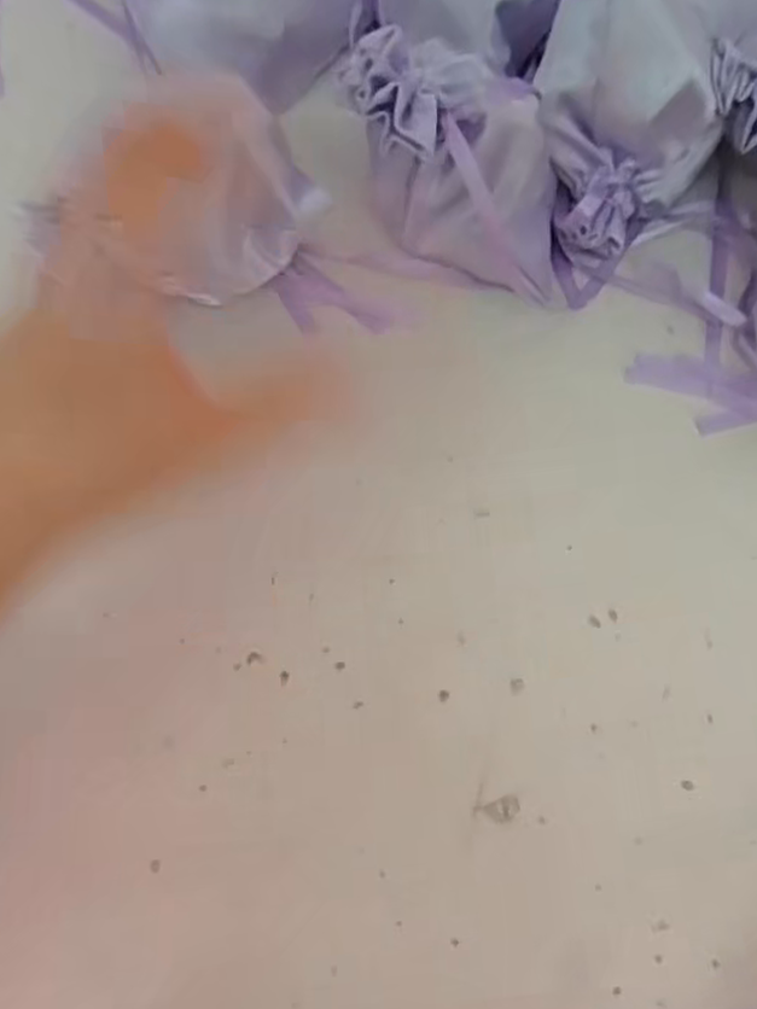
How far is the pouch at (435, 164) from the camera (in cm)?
35.6
